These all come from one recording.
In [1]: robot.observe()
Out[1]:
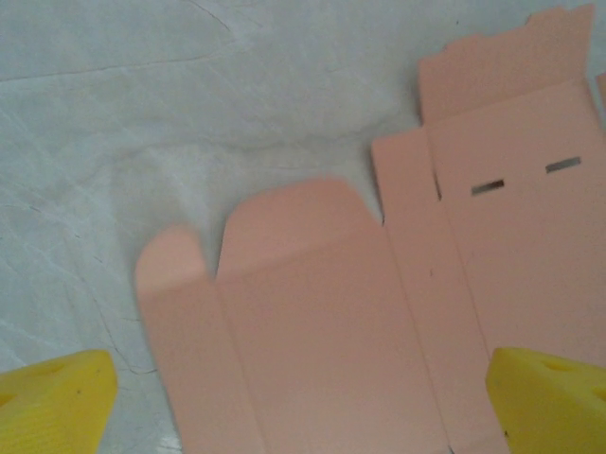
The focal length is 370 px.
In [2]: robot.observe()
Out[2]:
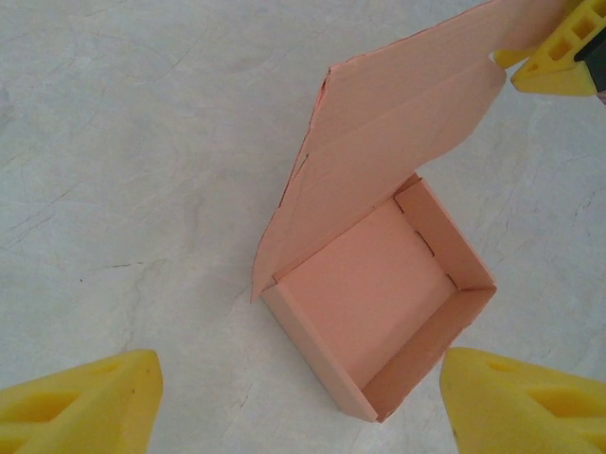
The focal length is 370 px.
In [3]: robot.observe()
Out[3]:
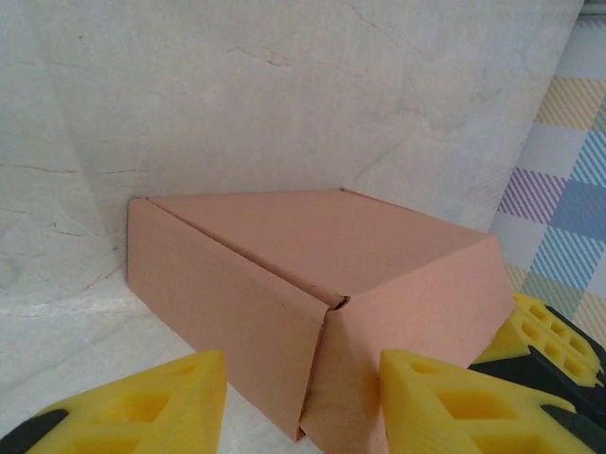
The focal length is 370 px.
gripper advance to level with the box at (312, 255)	3 cm
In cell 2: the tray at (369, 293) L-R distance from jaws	6 cm to the right
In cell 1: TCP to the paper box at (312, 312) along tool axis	10 cm
